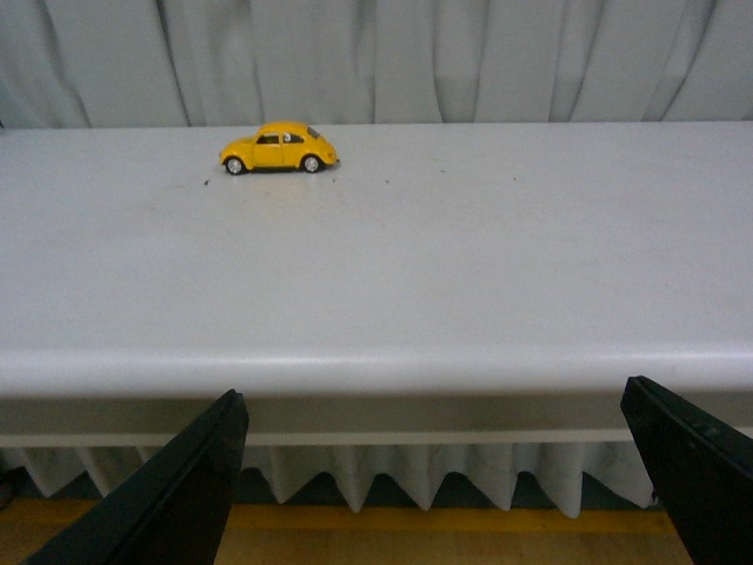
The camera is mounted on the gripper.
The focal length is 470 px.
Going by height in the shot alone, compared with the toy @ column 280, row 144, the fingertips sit lower.
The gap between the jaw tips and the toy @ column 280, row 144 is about 42 centimetres.
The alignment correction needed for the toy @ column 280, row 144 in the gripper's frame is 11 centimetres to the left and 4 centimetres down.
